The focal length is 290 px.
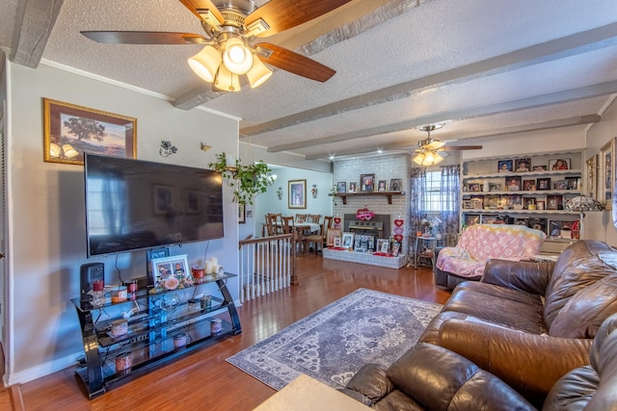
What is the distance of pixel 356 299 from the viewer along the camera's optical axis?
12.4 feet

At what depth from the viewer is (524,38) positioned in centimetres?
188

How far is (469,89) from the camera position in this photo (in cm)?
273

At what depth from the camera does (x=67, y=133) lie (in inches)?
90.9

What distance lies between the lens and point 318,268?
5.66m

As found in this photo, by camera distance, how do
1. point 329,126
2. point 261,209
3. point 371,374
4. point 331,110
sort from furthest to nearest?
point 261,209 > point 329,126 > point 331,110 > point 371,374

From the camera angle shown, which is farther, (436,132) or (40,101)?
(436,132)

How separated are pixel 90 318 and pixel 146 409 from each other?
78 centimetres

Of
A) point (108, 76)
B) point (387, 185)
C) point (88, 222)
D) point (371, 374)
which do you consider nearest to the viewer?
point (371, 374)

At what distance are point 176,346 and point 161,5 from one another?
99.0 inches

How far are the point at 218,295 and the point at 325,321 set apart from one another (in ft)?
4.26

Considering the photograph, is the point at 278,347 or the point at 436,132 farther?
the point at 436,132

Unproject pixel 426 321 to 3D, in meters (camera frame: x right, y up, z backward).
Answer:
(1.27, -1.25, -3.07)

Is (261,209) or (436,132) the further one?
(261,209)

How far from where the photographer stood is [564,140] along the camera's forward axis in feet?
14.4

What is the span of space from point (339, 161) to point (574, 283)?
18.4 feet

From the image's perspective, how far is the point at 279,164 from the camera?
5.91 metres

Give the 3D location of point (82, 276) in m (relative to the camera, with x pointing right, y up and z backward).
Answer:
(-1.73, -0.55, -2.19)

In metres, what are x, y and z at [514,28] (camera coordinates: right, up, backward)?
(1.28, 1.10, -1.78)

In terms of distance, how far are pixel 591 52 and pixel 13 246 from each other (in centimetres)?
443

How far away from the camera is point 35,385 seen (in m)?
2.09

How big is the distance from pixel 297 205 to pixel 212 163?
17.9 ft

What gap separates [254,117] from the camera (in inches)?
144
